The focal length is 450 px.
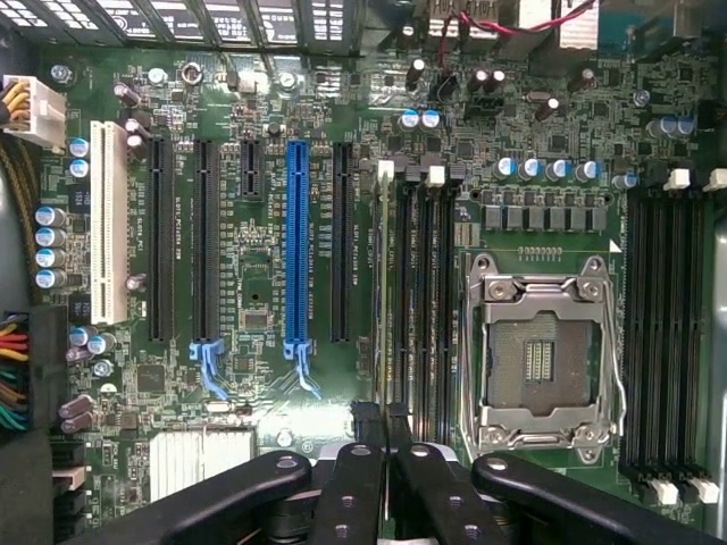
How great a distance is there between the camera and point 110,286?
189 millimetres

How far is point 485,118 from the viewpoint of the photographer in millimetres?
212

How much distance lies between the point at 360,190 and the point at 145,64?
0.368ft

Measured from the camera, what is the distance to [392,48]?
208 mm

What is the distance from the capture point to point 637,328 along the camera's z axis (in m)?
0.22

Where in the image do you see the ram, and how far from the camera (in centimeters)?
[382, 295], 20.4 centimeters

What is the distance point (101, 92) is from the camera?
0.20 meters

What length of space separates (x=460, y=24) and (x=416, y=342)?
0.472ft

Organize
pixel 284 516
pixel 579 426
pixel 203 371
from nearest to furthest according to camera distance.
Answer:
pixel 284 516, pixel 203 371, pixel 579 426

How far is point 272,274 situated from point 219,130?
0.07 m

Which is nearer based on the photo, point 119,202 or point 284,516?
point 284,516

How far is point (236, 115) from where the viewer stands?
0.20m

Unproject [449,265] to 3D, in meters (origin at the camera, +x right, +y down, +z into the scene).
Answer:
(0.040, -0.006, 0.208)

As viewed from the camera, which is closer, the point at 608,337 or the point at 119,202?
the point at 119,202

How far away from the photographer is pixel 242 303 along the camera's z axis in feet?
0.68

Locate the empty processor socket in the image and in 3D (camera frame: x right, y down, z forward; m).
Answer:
[543, 358], at (0.087, 0.039, 0.214)

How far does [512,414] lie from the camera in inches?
8.35

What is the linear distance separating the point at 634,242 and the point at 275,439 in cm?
19.6

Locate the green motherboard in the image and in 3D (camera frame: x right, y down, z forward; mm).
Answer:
(261,295), at (-47, 8, 207)

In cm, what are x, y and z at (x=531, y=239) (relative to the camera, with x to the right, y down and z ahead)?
(8.1, -1.9, 21.5)
